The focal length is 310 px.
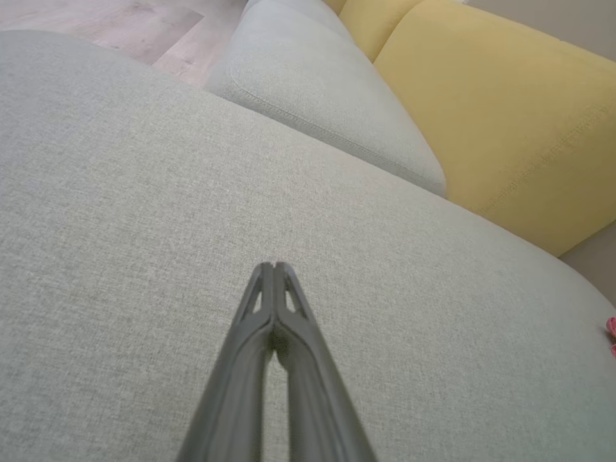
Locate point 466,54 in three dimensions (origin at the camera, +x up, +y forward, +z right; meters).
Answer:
(0.501, 0.944, 0.445)

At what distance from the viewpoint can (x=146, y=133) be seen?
259 millimetres

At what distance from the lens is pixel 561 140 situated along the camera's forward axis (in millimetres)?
625

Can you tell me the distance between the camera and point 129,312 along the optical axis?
0.154 metres

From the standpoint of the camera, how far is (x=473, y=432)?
218 mm

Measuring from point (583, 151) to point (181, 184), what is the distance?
0.722 meters

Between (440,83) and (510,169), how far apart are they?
0.441 m

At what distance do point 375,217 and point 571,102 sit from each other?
0.556 meters

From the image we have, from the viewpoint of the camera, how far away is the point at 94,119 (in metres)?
0.241

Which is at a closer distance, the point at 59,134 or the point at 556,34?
the point at 59,134

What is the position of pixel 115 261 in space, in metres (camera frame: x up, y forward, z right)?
(-0.017, 0.167, -0.110)

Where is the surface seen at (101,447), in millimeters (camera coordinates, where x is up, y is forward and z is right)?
(-93, 118, -88)

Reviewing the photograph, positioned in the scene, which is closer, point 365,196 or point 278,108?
point 365,196

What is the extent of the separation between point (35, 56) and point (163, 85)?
12.3 centimetres

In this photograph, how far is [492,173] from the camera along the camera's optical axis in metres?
0.715

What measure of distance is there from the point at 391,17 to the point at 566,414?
1709mm

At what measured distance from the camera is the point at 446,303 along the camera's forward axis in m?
0.293

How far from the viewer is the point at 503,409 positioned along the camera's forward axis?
0.805 ft

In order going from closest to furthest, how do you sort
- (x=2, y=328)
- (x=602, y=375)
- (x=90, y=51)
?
(x=2, y=328) → (x=90, y=51) → (x=602, y=375)

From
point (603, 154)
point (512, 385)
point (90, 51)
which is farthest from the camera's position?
point (603, 154)

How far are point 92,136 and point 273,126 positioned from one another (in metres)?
0.226

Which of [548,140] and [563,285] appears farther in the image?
[548,140]

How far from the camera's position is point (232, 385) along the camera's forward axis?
59 mm
